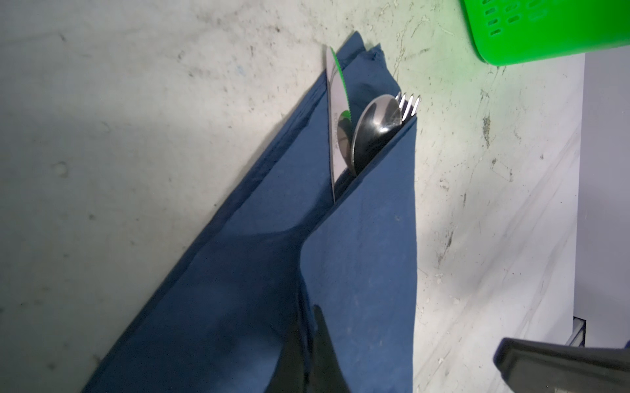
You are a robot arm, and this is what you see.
Query: Check whether the distance from the camera to point (466, 151) exceeds 40 centimetres. (yes/no)
Result: No.
Query: From where this photo was taken, how far away is point (317, 271)?
Result: 10.7 centimetres.
Query: Tell me: point (515, 304) or point (222, 189), which is nearer the camera?
Result: Point (222, 189).
Query: Does point (171, 115) appear deeper in the image than point (544, 297)? (yes/no)
Result: No.
Query: Checking: how far is point (294, 121) from my camera right now?
Result: 10.6 centimetres.
